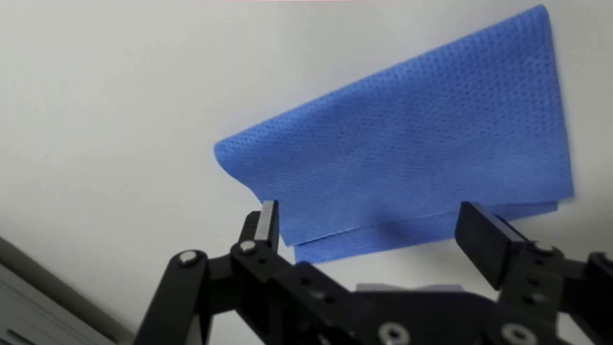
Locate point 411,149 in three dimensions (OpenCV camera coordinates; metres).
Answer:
(0.067, -0.016, 0.226)

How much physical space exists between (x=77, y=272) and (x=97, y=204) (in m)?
0.129

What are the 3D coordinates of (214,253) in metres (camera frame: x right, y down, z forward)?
(-0.086, 0.074, 0.326)

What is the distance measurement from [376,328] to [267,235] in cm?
5.9

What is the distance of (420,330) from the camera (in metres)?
0.083

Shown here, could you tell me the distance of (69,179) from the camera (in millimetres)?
293

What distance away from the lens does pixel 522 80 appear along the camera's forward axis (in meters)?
0.188

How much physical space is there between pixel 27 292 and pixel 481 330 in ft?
1.641

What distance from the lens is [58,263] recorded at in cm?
37.8

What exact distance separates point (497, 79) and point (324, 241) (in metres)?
0.174

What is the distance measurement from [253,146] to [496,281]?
0.532 feet

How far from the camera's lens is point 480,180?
231mm

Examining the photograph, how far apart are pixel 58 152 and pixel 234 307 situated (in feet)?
0.793

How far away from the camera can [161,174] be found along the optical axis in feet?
0.899

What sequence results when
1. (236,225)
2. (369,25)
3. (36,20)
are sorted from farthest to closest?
(236,225) → (36,20) → (369,25)

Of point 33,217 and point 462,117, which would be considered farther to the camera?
point 33,217

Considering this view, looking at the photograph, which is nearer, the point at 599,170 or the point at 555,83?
the point at 555,83

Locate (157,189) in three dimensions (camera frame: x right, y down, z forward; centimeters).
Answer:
(-12.1, 1.2, 28.4)

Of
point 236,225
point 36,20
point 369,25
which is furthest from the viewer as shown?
point 236,225

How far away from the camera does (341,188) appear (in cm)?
25.6

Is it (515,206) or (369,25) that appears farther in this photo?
(515,206)

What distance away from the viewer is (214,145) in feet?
0.812

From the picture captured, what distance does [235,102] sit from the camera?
0.225 meters
